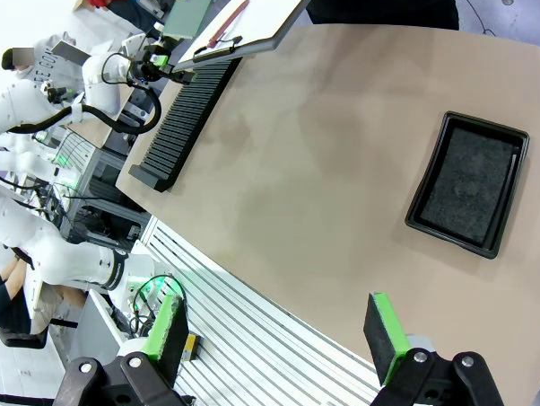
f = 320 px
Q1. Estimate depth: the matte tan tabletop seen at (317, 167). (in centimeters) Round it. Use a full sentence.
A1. Relative to the camera, the matte tan tabletop seen at (317, 167) sits at a depth of 57 cm.

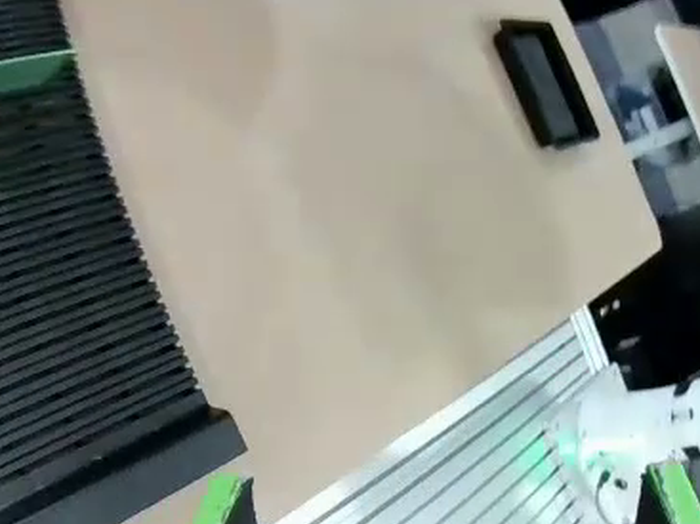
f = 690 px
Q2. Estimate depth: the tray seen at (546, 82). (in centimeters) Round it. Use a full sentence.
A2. Relative to the camera, the tray seen at (546, 82) sits at a depth of 91 cm.

